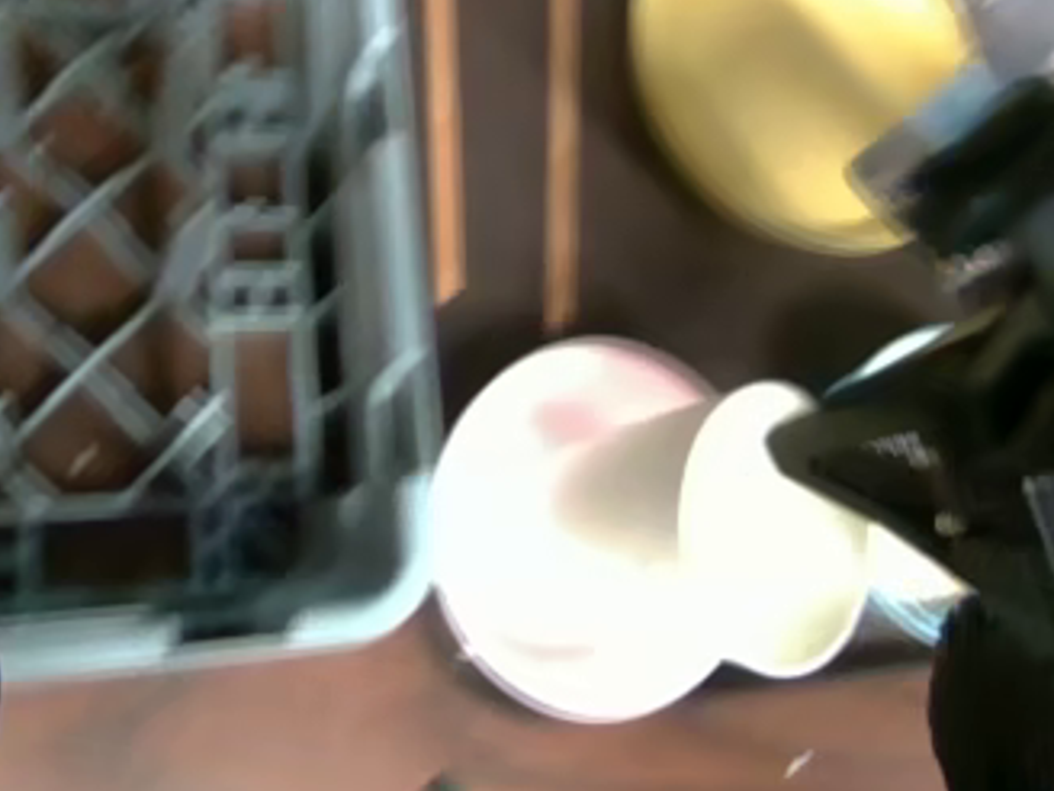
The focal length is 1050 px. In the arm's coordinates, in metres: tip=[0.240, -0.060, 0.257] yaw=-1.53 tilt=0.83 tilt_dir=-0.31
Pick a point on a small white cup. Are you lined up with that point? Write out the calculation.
Small white cup: at (756, 548)
Going straight down, the gripper lands at: (193, 630)
Error right in the picture ~ 0.143 m
Error up in the picture ~ 0.021 m
Picture right, in the arm's axes = (cos(yaw), sin(yaw)) = (cos(-1.53), sin(-1.53)) = (0.041, -0.999)
Picture up, in the arm's axes = (-sin(yaw), cos(yaw)) = (0.999, 0.041)
Move = error right * picture right + error up * picture up = 0.143 * (0.041, -0.999) + 0.021 * (0.999, 0.041) = (0.027, -0.142) m
New position = tip + move = (0.240, -0.060) + (0.027, -0.142) = (0.267, -0.202) m
Length of the move = sqrt(0.027**2 + (-0.142)**2) = 0.145 m
Lined up (within 0.02 m)? 0.145 >= 0.02, so no
